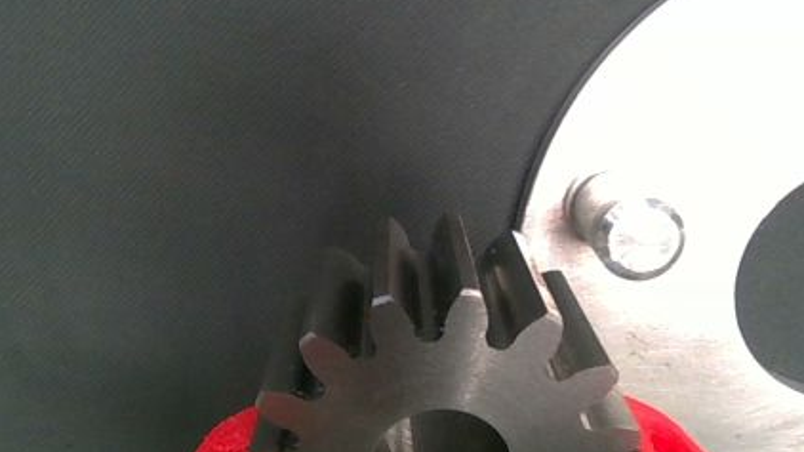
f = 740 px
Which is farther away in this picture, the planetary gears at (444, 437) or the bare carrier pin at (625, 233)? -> That would be the bare carrier pin.
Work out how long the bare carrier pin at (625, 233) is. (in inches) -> close to 0.9 in
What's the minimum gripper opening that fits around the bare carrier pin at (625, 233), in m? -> My estimate is 0.014 m.
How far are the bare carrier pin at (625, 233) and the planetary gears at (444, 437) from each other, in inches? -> roughly 2.4 in
